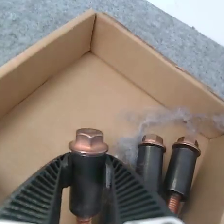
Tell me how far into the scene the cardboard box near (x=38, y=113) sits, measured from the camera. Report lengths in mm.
~166 millimetres

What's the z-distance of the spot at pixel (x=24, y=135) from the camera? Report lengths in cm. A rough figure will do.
~16 centimetres

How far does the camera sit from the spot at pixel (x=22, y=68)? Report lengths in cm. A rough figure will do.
~14 centimetres

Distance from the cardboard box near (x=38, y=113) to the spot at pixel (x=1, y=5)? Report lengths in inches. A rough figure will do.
~5 inches

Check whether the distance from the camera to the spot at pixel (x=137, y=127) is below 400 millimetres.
yes

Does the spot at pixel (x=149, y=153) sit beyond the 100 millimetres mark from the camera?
yes

